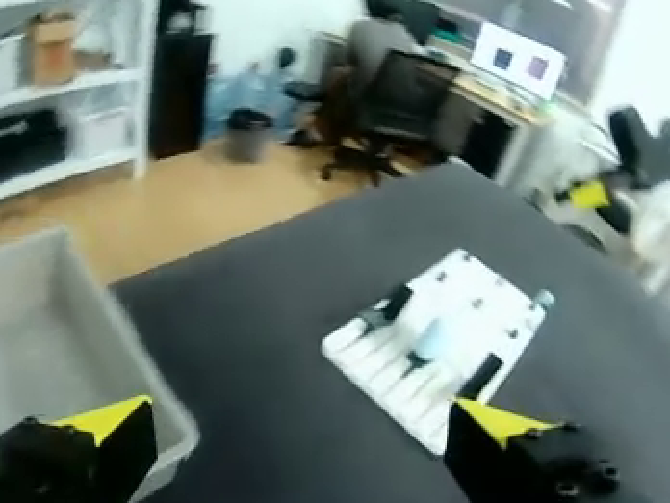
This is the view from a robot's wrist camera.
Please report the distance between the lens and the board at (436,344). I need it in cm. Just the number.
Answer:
36
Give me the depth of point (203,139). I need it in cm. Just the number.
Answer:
218
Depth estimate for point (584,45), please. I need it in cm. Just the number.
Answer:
217
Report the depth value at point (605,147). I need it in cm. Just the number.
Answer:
191
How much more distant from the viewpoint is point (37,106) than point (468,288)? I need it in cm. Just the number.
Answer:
100
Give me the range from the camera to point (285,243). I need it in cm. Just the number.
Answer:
50
